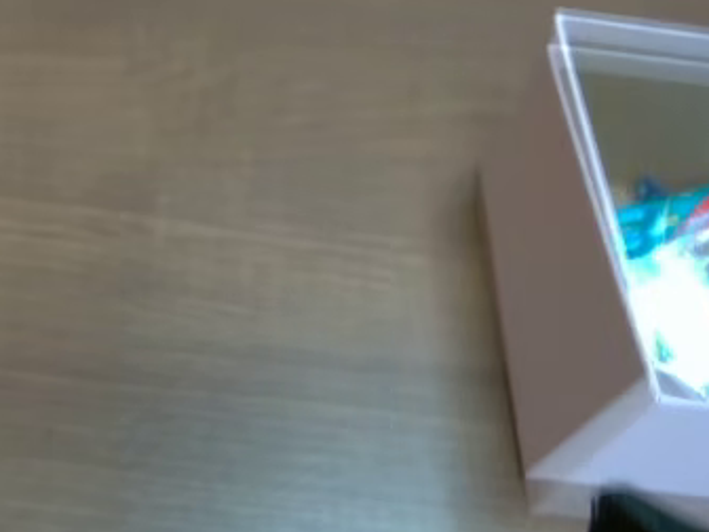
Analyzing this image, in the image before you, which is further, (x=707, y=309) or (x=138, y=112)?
(x=138, y=112)

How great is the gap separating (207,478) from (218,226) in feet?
0.433

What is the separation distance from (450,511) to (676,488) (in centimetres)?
9.6

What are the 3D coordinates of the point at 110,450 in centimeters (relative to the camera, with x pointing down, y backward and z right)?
(7.7, -27.3, -10.1)

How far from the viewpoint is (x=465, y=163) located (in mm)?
414

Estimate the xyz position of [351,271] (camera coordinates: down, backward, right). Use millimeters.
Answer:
(3, -352, -3)

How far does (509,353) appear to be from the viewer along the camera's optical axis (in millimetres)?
335

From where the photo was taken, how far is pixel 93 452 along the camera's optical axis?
0.271 meters

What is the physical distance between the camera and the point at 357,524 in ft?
0.917

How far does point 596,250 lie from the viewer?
27.0cm

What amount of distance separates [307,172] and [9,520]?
23.0cm

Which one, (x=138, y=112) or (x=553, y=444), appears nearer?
(x=553, y=444)

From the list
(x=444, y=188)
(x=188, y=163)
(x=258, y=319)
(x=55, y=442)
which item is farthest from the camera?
(x=444, y=188)

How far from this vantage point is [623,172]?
416 mm

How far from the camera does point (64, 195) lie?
13.49 inches

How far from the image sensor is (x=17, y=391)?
278 mm

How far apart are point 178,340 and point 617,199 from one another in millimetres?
265

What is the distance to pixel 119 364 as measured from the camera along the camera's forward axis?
296mm

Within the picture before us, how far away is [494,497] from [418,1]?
354mm

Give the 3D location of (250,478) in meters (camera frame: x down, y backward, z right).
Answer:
(0.088, -0.280, -0.044)

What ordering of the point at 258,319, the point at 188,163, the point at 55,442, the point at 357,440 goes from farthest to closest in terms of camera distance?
the point at 188,163 → the point at 258,319 → the point at 357,440 → the point at 55,442

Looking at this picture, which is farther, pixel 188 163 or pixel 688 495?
pixel 188 163

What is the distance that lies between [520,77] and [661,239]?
168 millimetres
